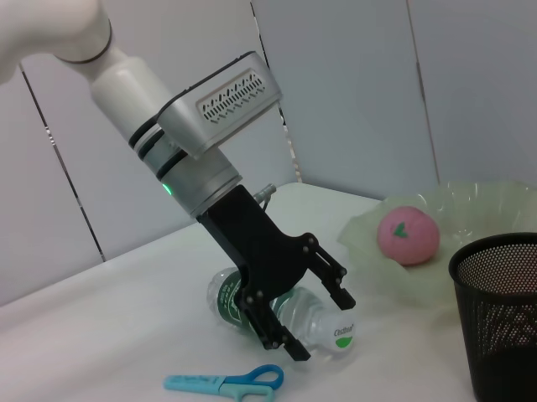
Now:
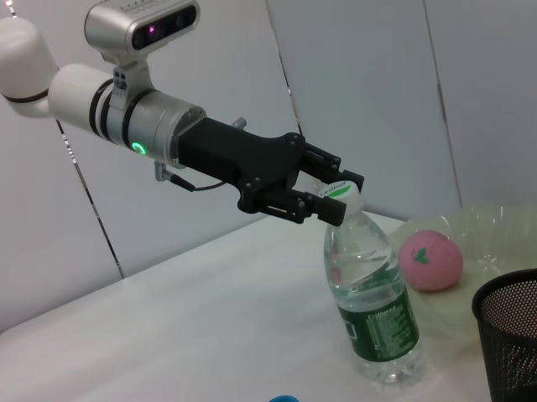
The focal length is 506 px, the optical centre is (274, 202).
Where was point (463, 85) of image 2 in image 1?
[440, 64]
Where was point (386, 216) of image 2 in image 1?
[365, 197]
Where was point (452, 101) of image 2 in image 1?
[430, 81]
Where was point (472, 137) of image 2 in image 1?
[449, 116]
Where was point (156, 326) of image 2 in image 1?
[139, 305]
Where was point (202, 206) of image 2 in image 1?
hidden
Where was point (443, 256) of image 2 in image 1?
[421, 230]
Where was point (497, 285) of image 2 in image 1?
[473, 249]
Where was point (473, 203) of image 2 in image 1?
[449, 180]
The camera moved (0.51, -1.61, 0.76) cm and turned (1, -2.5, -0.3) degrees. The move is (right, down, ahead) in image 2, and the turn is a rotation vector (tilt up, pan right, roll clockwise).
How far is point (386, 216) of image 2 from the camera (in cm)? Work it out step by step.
Match in image 1: (365, 197)
Lens distortion: small
Corrected for the turn = (365, 197) rotated by (-1, 2.5, 0.3) degrees = (388, 206)
Parallax in y = 206 − 216 = -10 px
Pixels from centre = 206 − 202 = 4 px
Depth = (focal length × move down − pixels from centre × move ahead) ÷ parallax = (506 × (-1.61) − 4 × 0.76) ÷ (-10) = (-814.66 − 3.04) ÷ (-10) = -817.7 ÷ (-10) = 81.8 cm
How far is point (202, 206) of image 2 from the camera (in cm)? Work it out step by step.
Match in image 1: hidden, so can't triangulate
Depth ≈ 91.0 cm
